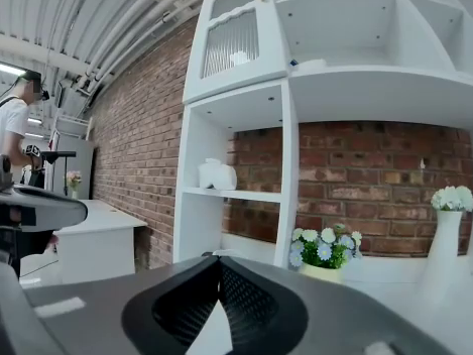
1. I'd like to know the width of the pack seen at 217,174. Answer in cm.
8.3 centimeters
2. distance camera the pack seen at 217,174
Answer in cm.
33.0 centimeters
